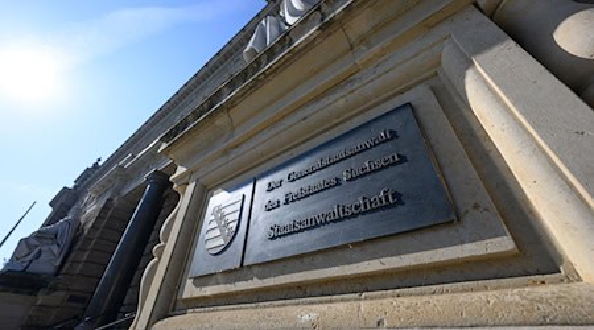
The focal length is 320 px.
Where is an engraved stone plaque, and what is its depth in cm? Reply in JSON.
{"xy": [347, 192], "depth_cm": 95.2}
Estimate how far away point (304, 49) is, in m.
1.26
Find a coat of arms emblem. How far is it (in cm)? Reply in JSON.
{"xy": [223, 225], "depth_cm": 124.9}
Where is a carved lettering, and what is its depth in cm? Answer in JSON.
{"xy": [335, 214], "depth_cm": 92.5}
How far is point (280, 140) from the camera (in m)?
1.34
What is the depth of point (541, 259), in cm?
62.5
